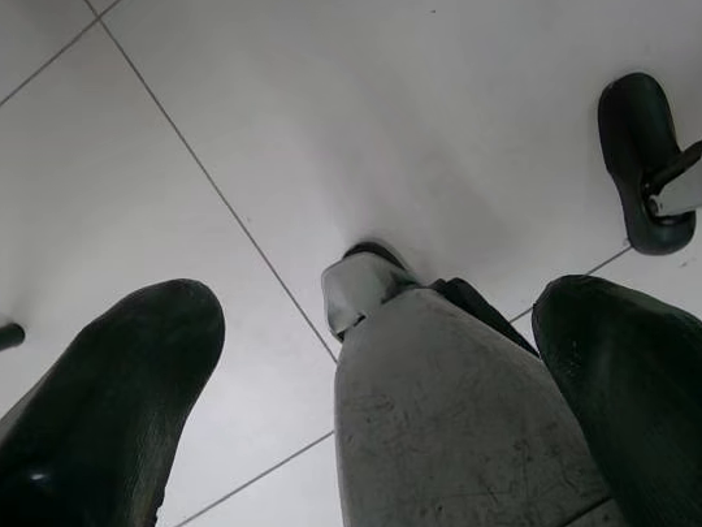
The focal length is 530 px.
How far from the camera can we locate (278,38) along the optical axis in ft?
1.84

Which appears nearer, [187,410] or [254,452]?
[187,410]

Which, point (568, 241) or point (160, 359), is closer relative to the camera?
point (160, 359)

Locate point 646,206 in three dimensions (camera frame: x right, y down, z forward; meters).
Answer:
(0.308, -0.060, 0.560)

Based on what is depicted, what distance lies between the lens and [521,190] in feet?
1.89

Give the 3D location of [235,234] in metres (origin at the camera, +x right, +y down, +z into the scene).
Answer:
(-0.130, -0.032, 0.594)

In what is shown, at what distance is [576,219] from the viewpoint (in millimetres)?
580

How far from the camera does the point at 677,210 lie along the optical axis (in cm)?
52.0

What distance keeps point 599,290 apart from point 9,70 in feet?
2.22

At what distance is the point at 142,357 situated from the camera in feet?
0.24

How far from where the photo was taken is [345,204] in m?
0.58

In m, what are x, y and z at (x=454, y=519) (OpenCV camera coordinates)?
(0.019, 0.048, 0.100)

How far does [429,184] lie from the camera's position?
0.58 meters

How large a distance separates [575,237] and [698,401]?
557mm

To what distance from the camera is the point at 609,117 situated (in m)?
0.56

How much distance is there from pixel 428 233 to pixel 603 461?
50.5 centimetres

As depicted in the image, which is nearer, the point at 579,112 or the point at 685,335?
the point at 685,335

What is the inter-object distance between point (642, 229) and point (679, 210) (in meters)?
0.05

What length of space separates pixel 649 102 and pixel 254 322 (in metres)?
0.48

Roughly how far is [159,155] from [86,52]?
0.13 metres

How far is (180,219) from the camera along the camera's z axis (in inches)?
23.38
